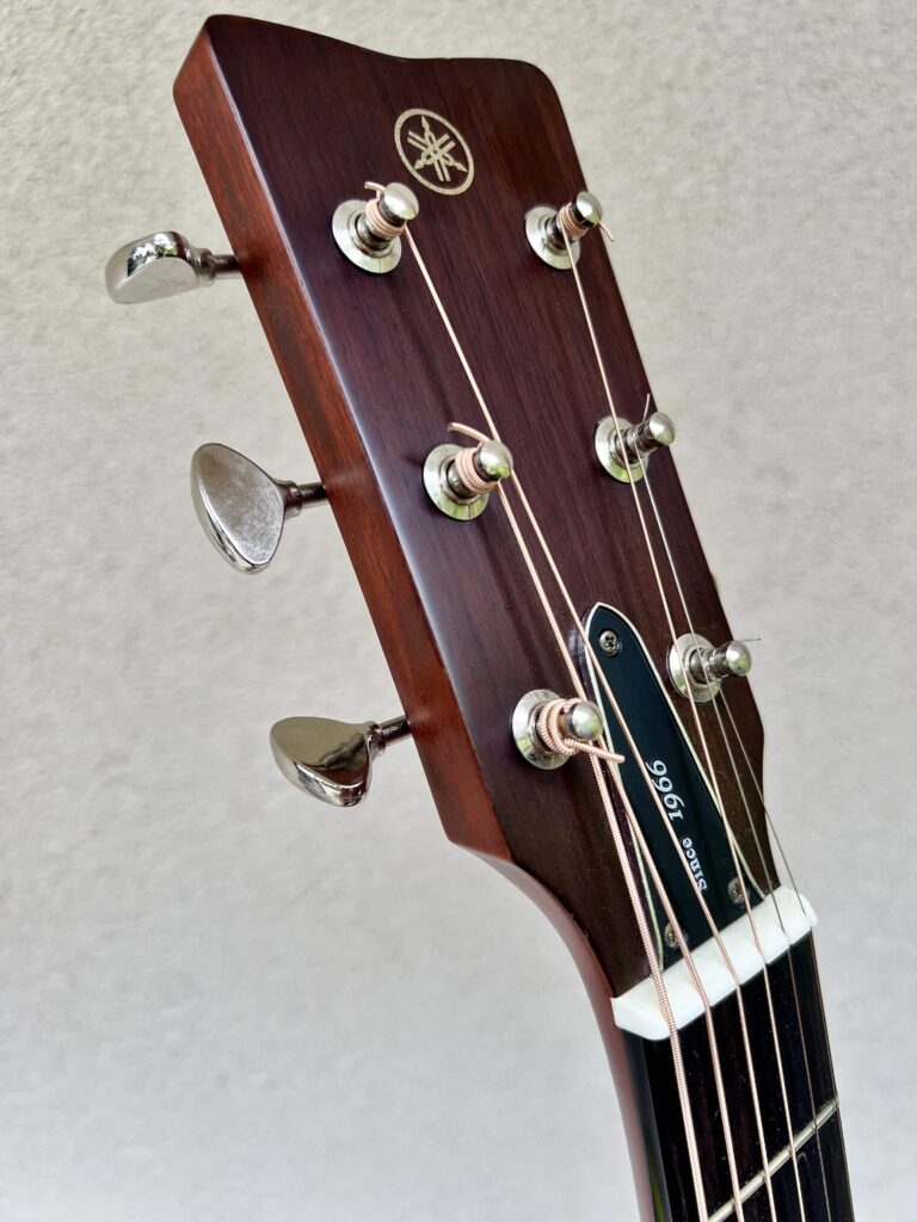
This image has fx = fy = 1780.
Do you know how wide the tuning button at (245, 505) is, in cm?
2.3 cm.
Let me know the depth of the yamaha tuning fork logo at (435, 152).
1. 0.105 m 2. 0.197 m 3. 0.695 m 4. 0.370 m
4
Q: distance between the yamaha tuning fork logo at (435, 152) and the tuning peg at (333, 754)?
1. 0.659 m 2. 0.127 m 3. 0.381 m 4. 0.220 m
2
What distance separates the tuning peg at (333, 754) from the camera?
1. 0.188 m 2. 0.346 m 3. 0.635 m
2
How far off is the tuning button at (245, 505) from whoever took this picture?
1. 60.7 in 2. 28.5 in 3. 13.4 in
3
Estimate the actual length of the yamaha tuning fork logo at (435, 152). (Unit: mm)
21 mm.
